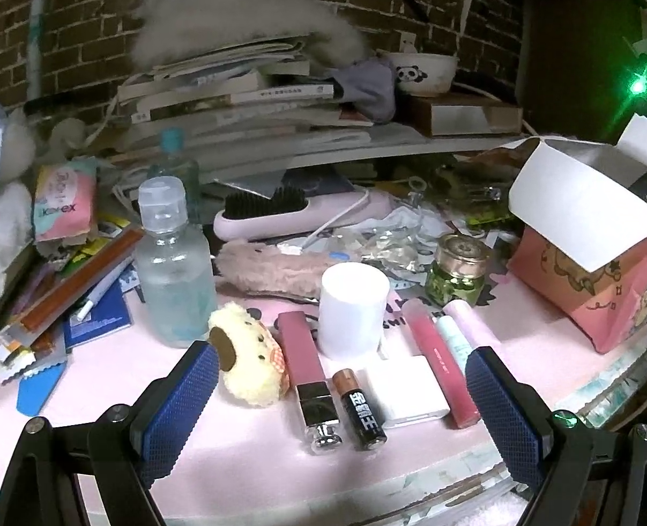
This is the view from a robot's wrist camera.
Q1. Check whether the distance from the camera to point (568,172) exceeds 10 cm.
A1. yep

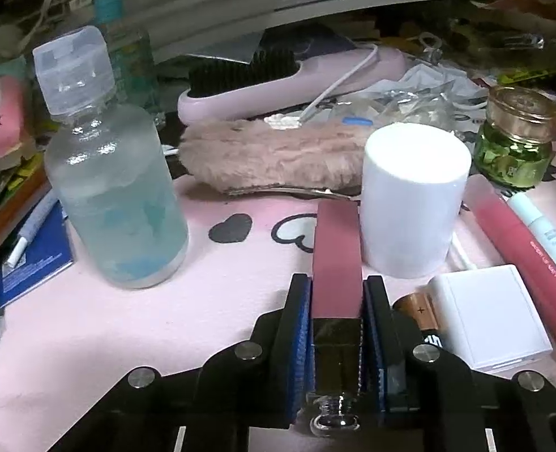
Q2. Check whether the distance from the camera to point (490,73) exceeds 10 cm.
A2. yep

